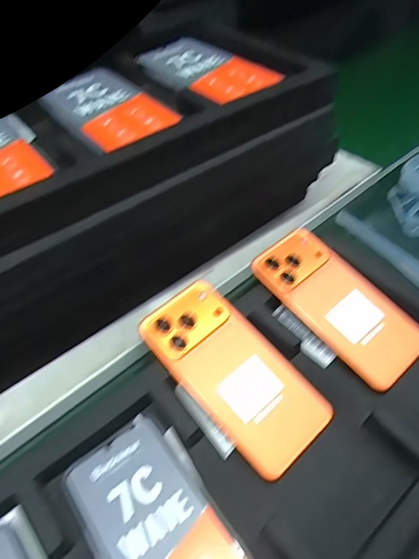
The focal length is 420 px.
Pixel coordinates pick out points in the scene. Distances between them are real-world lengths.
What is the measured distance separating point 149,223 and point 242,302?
0.132 meters

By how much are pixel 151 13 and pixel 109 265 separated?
3.589ft

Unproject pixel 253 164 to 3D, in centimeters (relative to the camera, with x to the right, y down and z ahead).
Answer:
(4.2, -11.0, 40.1)

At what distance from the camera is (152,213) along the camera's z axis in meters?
0.436

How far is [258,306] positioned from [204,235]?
107mm

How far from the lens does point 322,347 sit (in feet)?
1.252

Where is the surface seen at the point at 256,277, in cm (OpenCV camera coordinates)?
(4.5, -0.2, 40.2)

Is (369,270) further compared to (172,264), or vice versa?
(172,264)

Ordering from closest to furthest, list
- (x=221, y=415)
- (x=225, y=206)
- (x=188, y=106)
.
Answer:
(x=221, y=415) → (x=188, y=106) → (x=225, y=206)

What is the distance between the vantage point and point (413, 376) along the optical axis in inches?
13.93

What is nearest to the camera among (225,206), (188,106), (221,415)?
(221,415)

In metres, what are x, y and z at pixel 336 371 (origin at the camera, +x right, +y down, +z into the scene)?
(0.112, 0.081, 0.371)

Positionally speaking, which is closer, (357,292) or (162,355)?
(162,355)

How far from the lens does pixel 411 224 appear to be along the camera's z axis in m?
0.488

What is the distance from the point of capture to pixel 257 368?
349 mm

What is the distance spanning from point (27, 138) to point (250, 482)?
13.54 inches

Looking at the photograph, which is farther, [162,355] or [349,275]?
[349,275]

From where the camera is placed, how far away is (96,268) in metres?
0.438

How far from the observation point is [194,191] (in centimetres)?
42.4

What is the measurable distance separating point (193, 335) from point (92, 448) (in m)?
0.117

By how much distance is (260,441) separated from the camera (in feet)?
1.050

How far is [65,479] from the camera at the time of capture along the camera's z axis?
30.6 cm

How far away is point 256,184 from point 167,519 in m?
0.297
